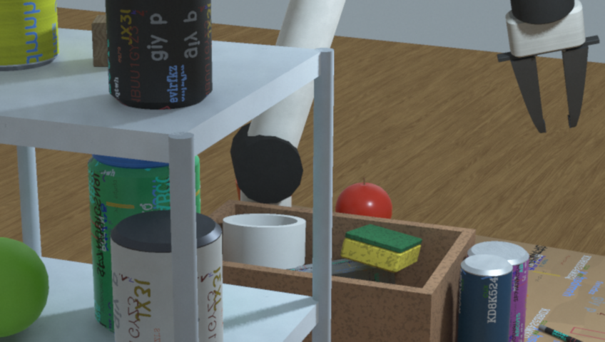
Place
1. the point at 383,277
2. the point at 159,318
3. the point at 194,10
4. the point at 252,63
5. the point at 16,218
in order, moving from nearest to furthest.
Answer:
the point at 194,10 → the point at 159,318 → the point at 252,63 → the point at 383,277 → the point at 16,218

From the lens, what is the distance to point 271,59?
946 mm

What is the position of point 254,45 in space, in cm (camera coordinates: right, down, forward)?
(-3.6, -9.5, 99.3)

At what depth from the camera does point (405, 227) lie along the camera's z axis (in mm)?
1487

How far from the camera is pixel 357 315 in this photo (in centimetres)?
132.7

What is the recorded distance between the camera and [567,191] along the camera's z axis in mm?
4194

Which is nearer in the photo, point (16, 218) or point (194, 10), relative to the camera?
point (194, 10)

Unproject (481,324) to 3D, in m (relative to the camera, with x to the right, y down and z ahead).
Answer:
(0.183, 0.157, 1.337)

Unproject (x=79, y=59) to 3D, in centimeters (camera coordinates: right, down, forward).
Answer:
(-16.1, -8.0, 94.3)

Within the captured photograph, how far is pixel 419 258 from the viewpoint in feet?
4.896

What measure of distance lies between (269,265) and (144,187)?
536 millimetres

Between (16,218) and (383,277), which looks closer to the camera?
(383,277)

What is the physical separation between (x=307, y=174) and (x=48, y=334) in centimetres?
339.2

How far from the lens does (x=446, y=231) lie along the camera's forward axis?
1.471 m

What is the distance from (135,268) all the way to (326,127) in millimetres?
212

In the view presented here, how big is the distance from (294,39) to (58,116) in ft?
2.557

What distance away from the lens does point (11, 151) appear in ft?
15.064

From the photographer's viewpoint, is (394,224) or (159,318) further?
(394,224)

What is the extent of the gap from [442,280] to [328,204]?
1.178 feet

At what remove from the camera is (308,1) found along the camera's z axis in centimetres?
153.8

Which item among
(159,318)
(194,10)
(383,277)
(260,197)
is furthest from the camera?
(260,197)

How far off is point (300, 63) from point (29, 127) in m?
0.223

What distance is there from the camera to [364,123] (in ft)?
16.274
